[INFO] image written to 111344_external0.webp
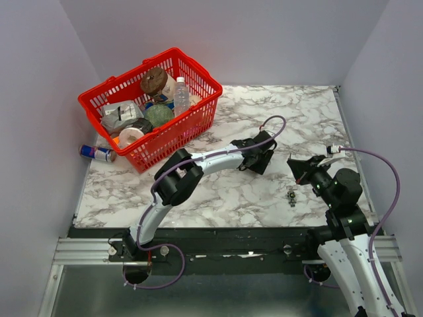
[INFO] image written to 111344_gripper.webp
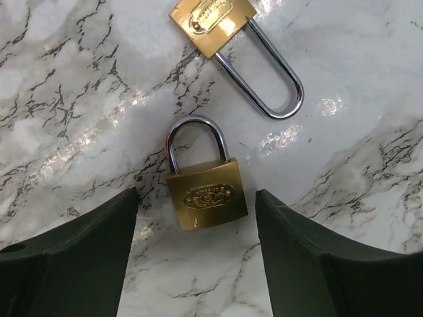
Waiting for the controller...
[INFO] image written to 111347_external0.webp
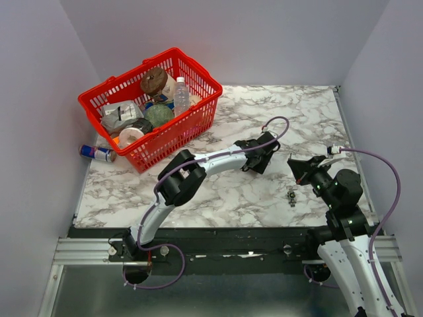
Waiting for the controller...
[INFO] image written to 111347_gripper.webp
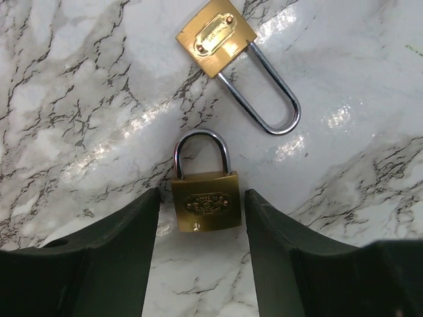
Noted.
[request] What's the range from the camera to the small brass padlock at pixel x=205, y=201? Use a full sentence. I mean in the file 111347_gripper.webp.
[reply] The z-distance from the camera to the small brass padlock at pixel x=205, y=201 is 14.1 cm.
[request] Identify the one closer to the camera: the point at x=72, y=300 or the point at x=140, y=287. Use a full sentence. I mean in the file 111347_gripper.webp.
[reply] Of the point at x=72, y=300 and the point at x=140, y=287, the camera is closer to the point at x=72, y=300.
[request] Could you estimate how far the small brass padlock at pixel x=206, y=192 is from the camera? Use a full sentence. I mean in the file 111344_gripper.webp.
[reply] The distance from the camera to the small brass padlock at pixel x=206, y=192 comes out to 14.2 cm.
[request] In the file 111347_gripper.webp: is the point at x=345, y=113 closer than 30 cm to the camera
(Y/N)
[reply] Y
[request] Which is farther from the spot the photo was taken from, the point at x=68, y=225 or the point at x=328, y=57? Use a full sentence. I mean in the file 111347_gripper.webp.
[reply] Ranking the point at x=68, y=225 and the point at x=328, y=57 by depth, the farther comes out as the point at x=68, y=225.
